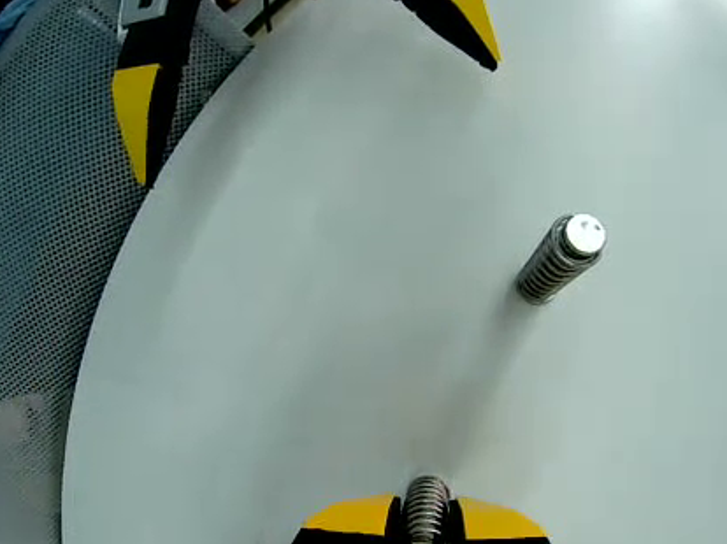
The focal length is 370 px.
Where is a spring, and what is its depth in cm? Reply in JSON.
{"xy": [568, 250], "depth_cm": 9.9}
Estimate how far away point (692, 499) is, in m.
0.126
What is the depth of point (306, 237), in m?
0.156
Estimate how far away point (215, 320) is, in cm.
15.4
